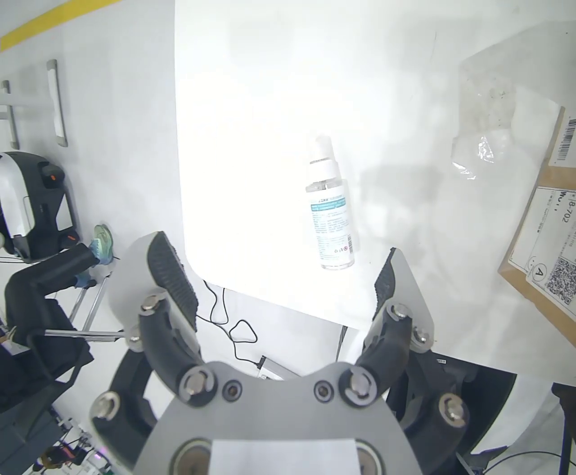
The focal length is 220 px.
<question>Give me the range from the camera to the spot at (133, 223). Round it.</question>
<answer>The spot at (133, 223) is at a depth of 125 centimetres.</answer>
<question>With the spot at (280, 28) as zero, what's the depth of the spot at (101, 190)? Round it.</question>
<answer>Seen from the camera, the spot at (101, 190) lies further off than the spot at (280, 28) by about 104 centimetres.</answer>
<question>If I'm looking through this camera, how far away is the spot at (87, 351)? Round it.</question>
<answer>Looking through the camera, the spot at (87, 351) is about 115 centimetres away.</answer>
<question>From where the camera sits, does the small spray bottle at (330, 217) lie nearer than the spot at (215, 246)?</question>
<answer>yep</answer>
